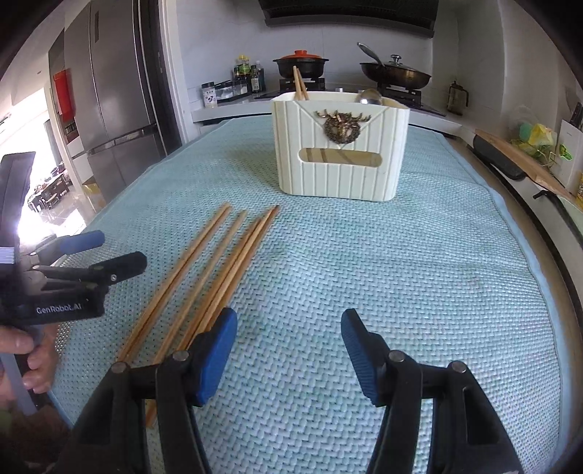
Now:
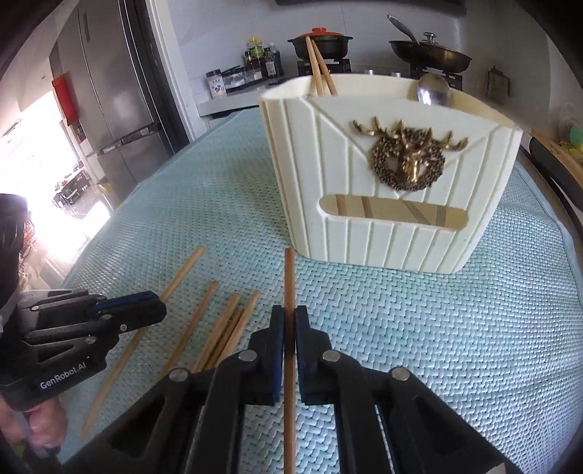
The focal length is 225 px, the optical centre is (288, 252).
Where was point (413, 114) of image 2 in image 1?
[342, 107]
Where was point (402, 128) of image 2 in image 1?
[337, 113]
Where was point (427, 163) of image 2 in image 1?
[351, 128]
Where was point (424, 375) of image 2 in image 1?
[370, 244]
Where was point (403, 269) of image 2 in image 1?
[350, 197]
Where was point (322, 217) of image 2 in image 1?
[300, 162]
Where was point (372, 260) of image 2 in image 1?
[330, 191]
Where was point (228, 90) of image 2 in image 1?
[219, 101]
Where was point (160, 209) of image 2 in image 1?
[176, 180]
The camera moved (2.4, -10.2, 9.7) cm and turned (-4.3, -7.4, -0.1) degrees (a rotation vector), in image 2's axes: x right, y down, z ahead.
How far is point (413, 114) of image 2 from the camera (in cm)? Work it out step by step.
In image 1: (342, 107)
Lens distortion: too large to triangulate
Estimated depth ≈ 7.4 cm
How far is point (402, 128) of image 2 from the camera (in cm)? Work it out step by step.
In image 1: (337, 113)
Lens distortion: too large to triangulate
Estimated depth ≈ 8.0 cm
